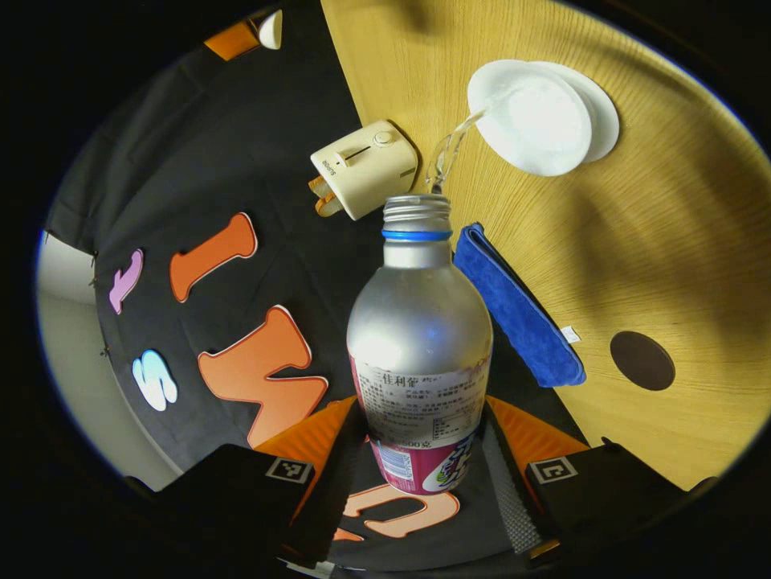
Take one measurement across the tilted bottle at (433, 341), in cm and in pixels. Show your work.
True span ≈ 5.7 cm
Endpoints: (350, 360), (492, 328)
Apparent span = √((492 − 350)² + (360 − 328)²) = 146 px
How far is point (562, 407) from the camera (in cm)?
44.0
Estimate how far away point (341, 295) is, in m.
0.493
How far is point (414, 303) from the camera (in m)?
0.088
